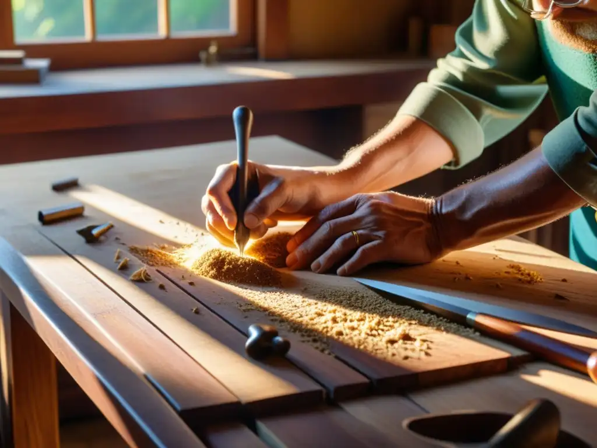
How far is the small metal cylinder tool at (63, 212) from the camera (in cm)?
150.3
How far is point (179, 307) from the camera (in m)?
0.997
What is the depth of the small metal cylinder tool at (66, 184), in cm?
170.3
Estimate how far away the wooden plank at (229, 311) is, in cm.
96.6
